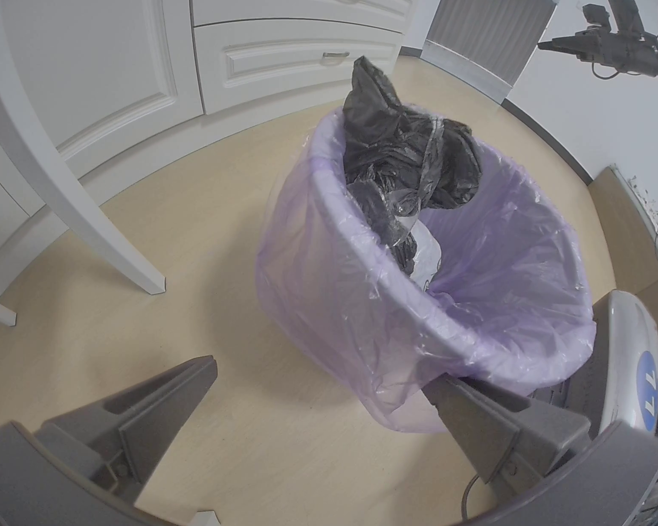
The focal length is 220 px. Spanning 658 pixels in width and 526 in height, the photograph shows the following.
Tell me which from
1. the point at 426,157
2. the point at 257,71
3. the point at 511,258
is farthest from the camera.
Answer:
the point at 257,71

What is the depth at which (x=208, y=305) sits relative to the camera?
28.4 cm

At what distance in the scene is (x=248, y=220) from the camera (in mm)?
364

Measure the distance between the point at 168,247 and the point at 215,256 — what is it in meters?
0.09

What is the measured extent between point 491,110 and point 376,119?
1902mm

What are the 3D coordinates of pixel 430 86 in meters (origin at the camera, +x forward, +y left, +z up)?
(1.044, -0.635, 1.058)

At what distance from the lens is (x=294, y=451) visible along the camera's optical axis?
222 millimetres

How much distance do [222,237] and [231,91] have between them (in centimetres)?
32.4

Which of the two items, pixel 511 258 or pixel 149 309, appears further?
pixel 149 309

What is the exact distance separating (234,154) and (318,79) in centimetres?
34.4

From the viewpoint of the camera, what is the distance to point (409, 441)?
24.8 centimetres

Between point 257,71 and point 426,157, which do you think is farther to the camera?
point 257,71

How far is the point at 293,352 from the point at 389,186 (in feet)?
0.79

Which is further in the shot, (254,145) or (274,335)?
(254,145)

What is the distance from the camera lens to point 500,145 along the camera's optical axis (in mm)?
823

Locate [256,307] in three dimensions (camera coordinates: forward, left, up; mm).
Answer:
(299, 102, -63)

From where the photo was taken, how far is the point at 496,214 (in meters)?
0.19

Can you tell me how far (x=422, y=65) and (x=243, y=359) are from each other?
2380 mm

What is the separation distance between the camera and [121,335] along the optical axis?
0.23 m

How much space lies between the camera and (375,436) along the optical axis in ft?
0.81

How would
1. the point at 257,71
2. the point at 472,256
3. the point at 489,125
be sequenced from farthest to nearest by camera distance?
1. the point at 489,125
2. the point at 257,71
3. the point at 472,256

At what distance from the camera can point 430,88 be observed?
103.0 cm

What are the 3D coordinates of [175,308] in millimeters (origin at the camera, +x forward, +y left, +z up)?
(271, 217, -68)
